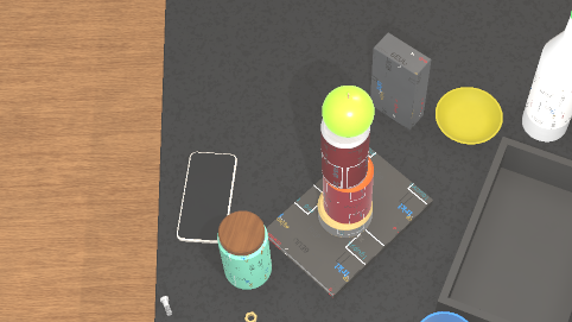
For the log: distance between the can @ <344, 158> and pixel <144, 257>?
~1.04 metres.
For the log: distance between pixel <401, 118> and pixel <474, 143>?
~0.13 metres.
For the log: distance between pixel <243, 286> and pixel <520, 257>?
~0.43 metres.
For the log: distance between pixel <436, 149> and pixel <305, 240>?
~0.27 metres.
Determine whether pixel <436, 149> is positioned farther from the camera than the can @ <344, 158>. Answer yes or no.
Yes.
